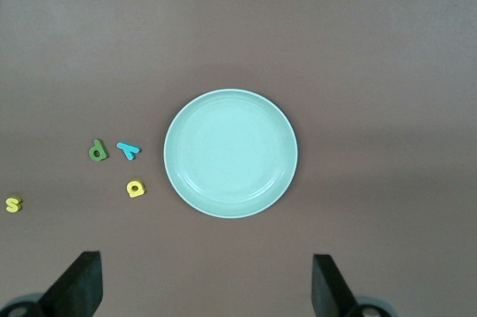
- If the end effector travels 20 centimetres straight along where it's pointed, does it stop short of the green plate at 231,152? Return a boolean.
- true
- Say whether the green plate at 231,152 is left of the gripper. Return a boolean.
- false
